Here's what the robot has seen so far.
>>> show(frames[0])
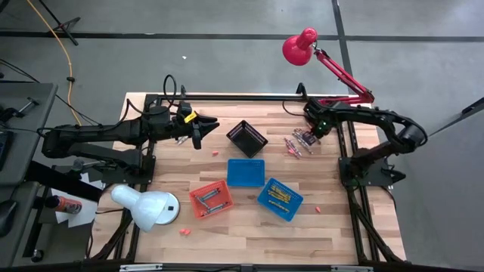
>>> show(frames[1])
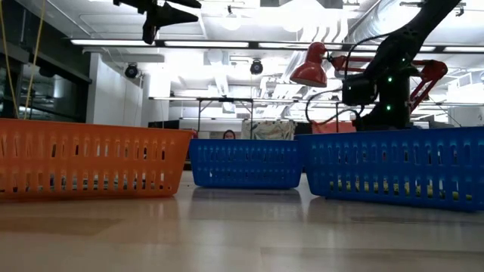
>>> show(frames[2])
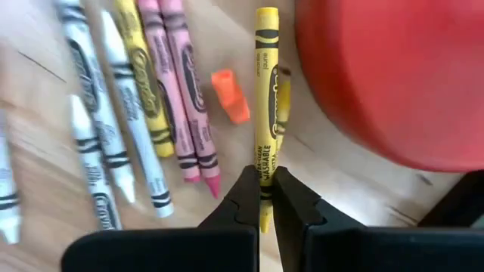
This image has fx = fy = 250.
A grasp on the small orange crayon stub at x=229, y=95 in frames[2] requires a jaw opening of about 11 mm.
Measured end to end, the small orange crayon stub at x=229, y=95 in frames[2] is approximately 26 mm.
